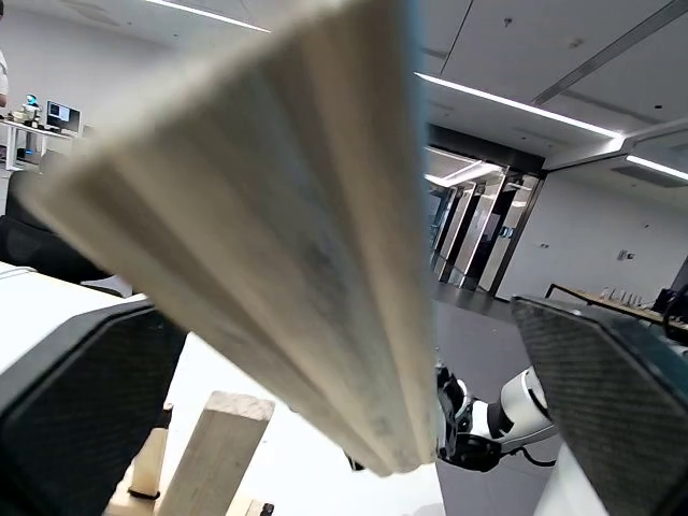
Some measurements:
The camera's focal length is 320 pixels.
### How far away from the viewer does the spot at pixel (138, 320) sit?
65 mm

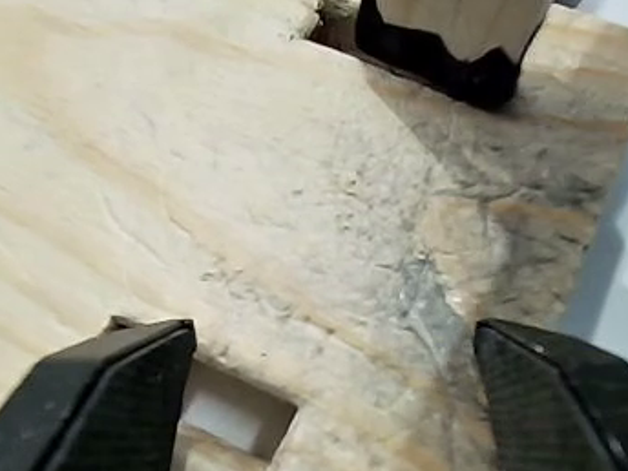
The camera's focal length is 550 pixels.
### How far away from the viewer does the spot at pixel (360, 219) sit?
110 mm

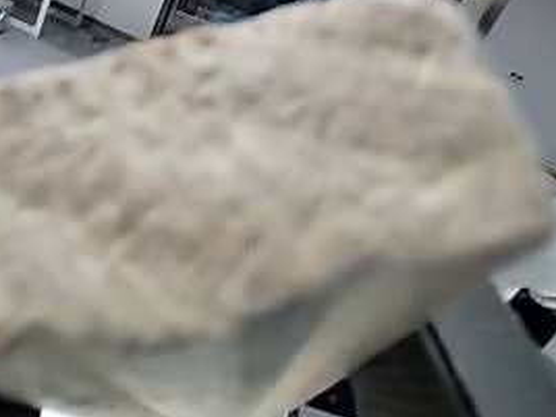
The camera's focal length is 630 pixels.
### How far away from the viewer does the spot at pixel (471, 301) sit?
70 mm

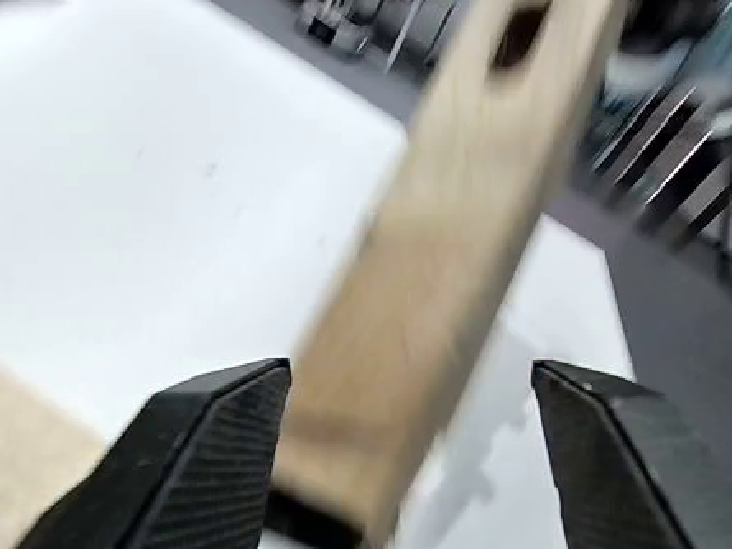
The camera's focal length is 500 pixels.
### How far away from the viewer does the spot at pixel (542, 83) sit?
152 mm

